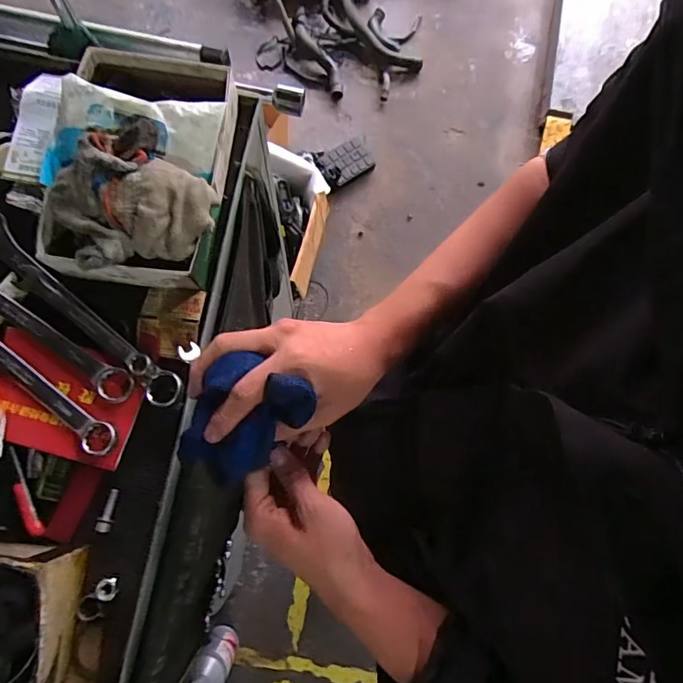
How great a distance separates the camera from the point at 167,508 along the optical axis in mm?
420

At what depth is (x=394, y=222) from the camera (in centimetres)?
158.2

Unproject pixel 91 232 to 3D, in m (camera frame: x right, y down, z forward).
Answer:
(-0.218, -0.095, 0.409)

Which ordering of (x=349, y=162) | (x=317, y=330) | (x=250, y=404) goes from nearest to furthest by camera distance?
(x=250, y=404) < (x=317, y=330) < (x=349, y=162)

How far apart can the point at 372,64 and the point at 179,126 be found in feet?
4.999

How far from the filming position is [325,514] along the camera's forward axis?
0.335 m

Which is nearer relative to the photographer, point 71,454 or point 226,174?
point 71,454

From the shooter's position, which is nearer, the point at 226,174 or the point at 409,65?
the point at 226,174

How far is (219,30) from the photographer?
1.774m

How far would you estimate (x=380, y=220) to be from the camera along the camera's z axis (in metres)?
1.579

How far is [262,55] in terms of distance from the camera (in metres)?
1.749

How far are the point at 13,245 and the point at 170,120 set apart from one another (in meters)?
0.203

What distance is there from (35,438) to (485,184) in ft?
5.072

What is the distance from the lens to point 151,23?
1.728m

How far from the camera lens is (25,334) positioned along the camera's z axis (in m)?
0.441

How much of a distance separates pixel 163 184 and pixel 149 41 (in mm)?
264

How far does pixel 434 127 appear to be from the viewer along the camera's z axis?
1638 millimetres

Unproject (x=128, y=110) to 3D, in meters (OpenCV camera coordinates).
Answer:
(-0.192, -0.209, 0.425)

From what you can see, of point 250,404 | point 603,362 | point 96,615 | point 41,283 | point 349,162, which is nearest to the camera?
point 603,362

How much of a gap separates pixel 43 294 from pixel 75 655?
324mm

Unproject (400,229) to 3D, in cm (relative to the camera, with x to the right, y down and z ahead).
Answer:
(20.4, -38.1, 157.7)

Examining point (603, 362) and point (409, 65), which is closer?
point (603, 362)

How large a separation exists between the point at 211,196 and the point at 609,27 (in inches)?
72.75
